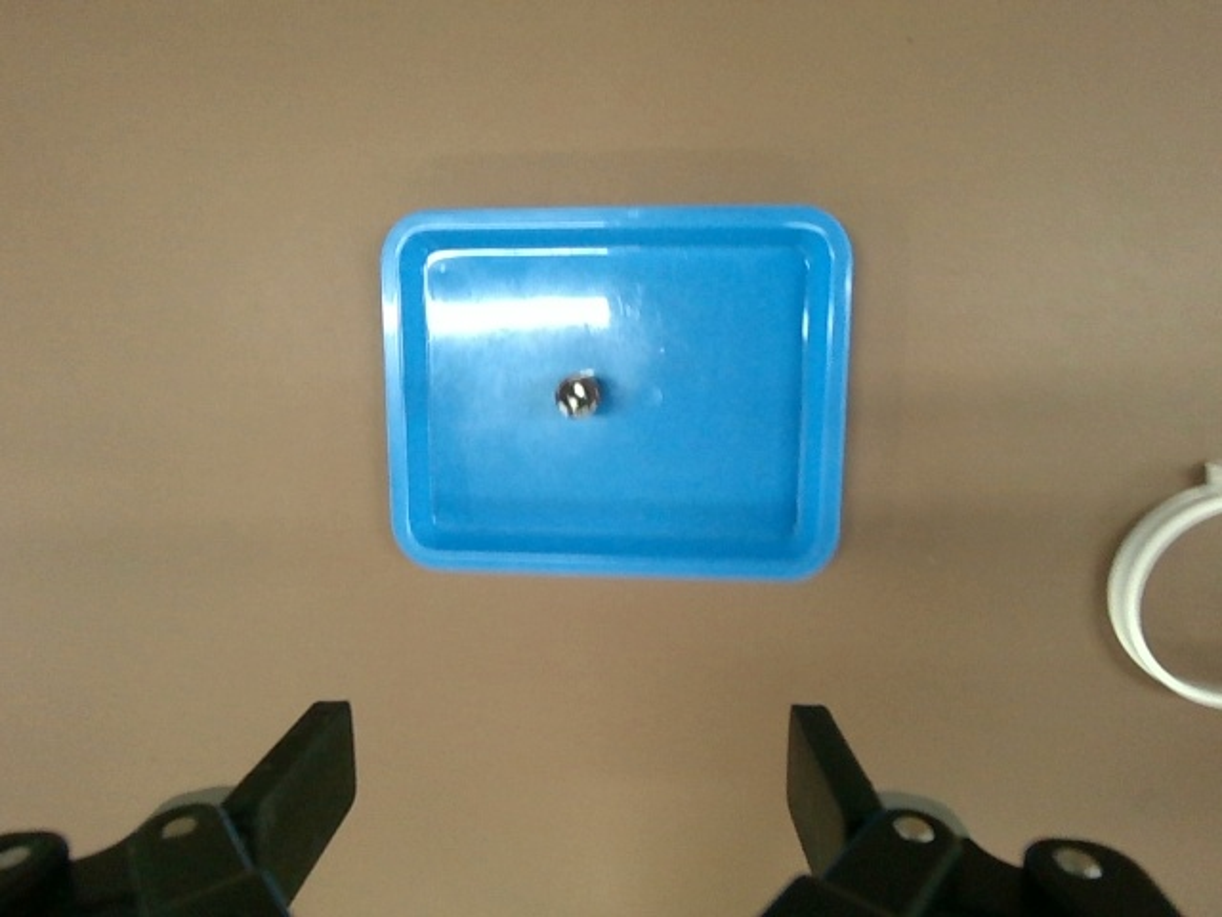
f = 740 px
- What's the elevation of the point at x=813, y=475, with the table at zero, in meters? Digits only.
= 0.017
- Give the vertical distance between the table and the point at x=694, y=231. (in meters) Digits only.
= 0.026
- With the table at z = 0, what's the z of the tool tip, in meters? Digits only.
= 0.410
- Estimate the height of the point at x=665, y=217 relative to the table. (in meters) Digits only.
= 0.031
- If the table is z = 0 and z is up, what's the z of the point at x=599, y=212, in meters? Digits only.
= 0.031
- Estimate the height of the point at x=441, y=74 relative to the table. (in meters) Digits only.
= 0.000
